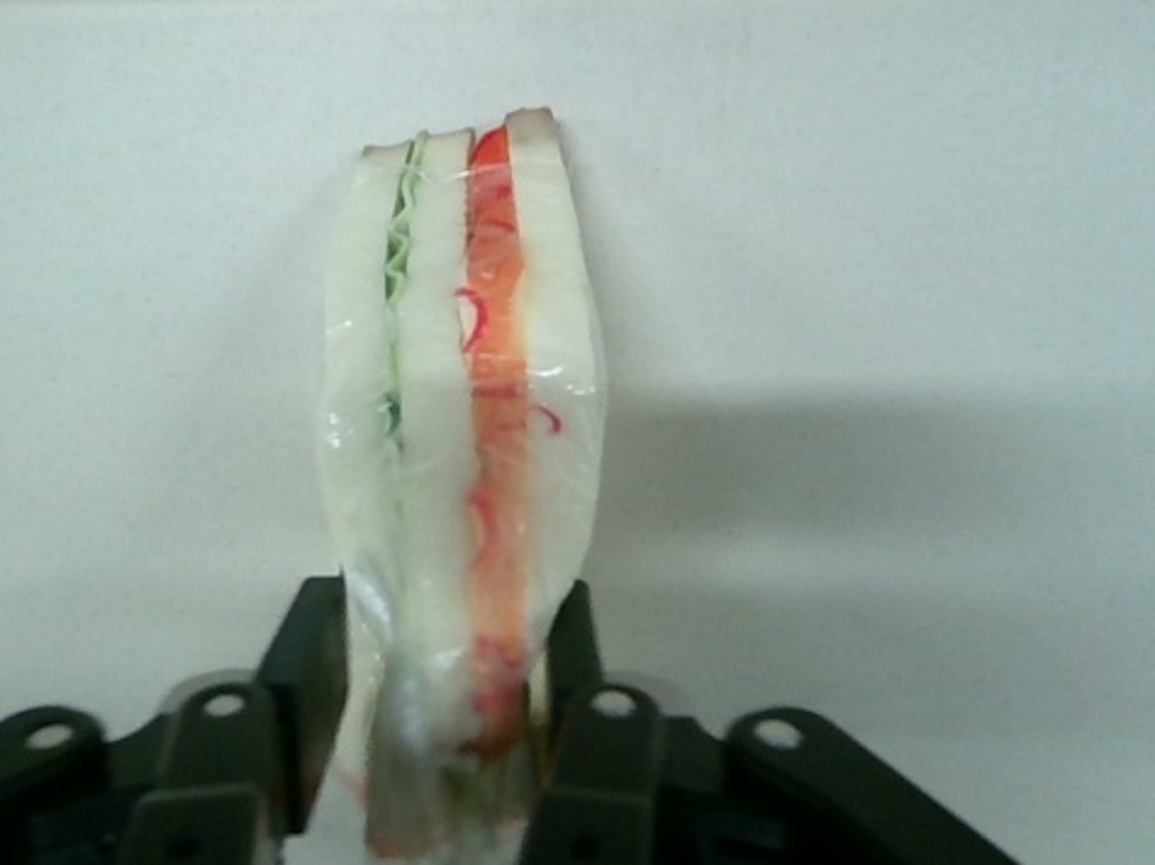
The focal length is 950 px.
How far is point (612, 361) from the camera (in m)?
0.222
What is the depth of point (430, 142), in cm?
20.9
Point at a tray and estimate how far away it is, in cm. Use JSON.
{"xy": [949, 215], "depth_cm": 22.0}
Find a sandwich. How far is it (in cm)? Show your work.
Position in the image: (461, 388)
Opposite edges: (325, 501), (598, 501)
Apparent span = 598 - 325 = 273 px
True span ~ 4.4 cm
Depth = focal length * true span / apparent span = 950 * 4.4 / 273 = 15.3 cm
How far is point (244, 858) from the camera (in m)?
0.084
